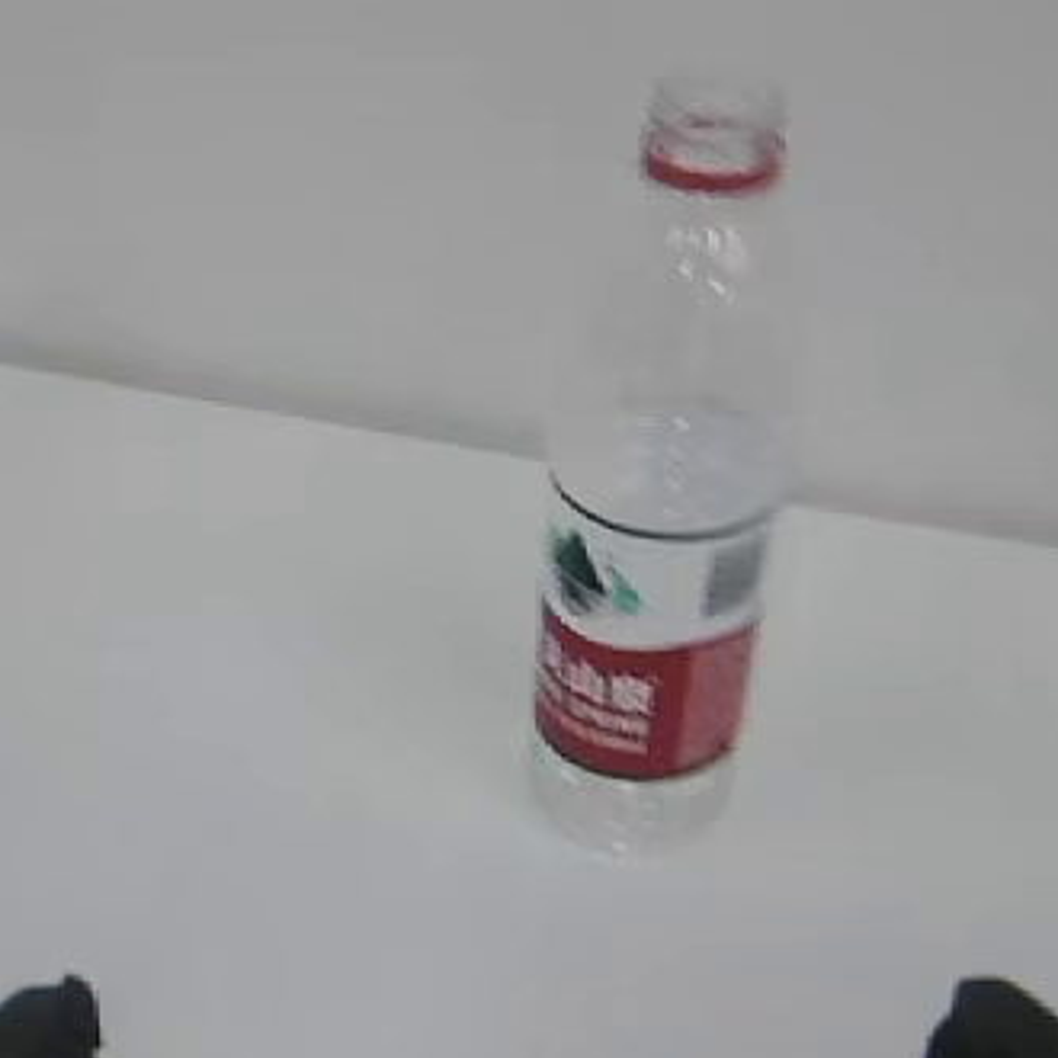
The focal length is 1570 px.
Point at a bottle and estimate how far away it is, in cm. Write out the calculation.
Position in the image: (671, 456)
Edges: (551, 460), (791, 473)
Apparent size = √((791 - 551)² + (473 - 460)²) = 240 px
Physical size ≈ 6.0 cm
Depth = focal length × physical size / apparent size = 1570 × 6.0 / 240 = 39.2 cm
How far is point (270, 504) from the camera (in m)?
0.60
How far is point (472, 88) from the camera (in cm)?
56.6
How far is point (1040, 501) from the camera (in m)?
0.61
